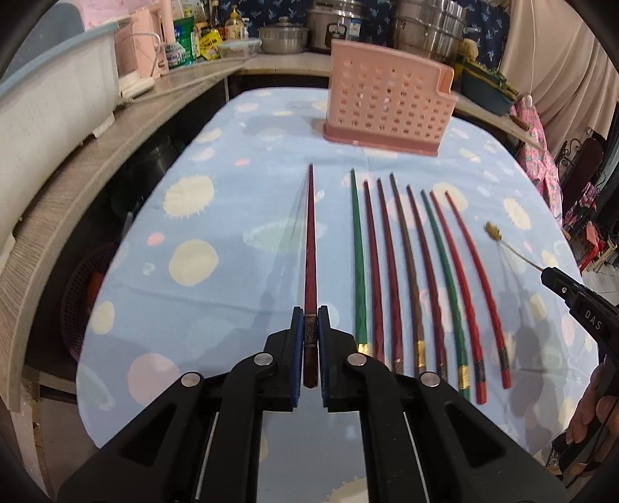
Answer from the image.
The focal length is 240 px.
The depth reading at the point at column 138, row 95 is three hundred nineteen millimetres.
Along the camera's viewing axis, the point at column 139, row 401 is one hundred seventeen millimetres out.
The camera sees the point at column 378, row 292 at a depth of one hundred eighty-two millimetres.
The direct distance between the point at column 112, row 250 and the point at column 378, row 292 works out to five hundred forty millimetres.
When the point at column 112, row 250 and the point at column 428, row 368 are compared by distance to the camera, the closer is the point at column 428, row 368.
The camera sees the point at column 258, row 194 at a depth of two hundred forty millimetres.
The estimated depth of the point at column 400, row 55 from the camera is one hundred ninety-six millimetres.
